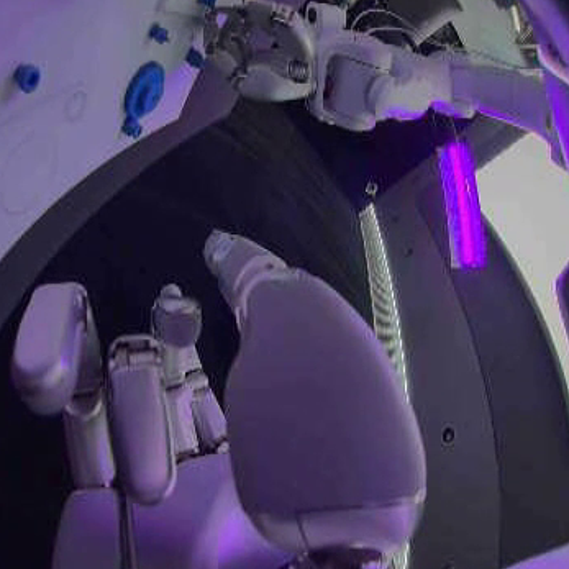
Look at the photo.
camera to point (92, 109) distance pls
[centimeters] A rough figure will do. 14
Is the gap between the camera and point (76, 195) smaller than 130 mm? no
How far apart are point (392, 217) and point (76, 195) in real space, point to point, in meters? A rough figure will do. 2.81
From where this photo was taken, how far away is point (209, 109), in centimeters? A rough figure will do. 49
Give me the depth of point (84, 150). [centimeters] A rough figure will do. 16
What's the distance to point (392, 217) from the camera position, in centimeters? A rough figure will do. 248
